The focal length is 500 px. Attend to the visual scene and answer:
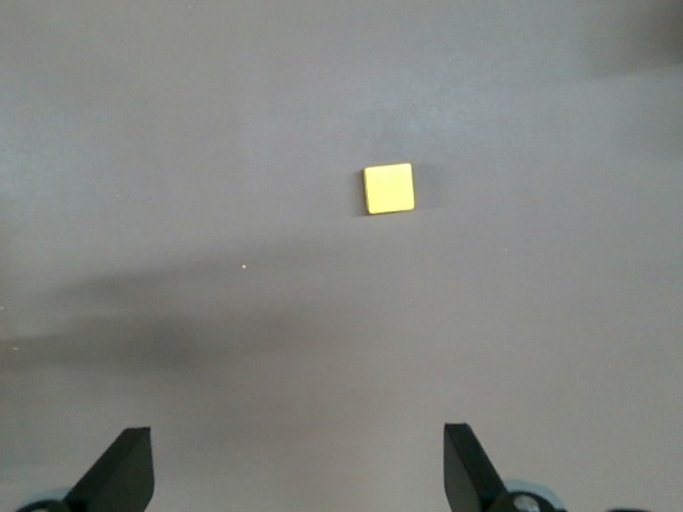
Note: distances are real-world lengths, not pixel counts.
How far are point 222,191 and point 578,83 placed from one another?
1.374 feet

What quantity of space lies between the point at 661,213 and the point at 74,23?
27.64 inches

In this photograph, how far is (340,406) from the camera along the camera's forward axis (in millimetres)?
619

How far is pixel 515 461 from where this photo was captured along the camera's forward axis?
0.627m

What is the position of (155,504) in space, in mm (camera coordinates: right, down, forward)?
(-245, 329, 645)

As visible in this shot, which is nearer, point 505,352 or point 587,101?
point 587,101

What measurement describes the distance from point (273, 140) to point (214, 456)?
0.406m

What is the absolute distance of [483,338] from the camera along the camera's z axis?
601mm

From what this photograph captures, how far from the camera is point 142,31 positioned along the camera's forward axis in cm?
54.7

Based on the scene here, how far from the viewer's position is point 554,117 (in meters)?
0.557

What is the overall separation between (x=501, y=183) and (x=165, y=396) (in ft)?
1.589

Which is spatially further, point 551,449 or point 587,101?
point 551,449

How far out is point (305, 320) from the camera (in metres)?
0.602

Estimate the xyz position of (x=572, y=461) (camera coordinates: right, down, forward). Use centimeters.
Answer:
(29.0, 25.9, 62.6)

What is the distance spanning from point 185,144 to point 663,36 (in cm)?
54.2

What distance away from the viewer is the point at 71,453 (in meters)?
0.637

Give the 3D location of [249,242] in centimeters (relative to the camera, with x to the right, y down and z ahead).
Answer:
(-11.0, -1.6, 58.7)

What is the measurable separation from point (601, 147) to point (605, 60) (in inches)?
3.70

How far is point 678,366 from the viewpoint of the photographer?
0.603 metres

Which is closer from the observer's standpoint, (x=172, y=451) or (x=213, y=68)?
(x=213, y=68)

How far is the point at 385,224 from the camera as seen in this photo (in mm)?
581
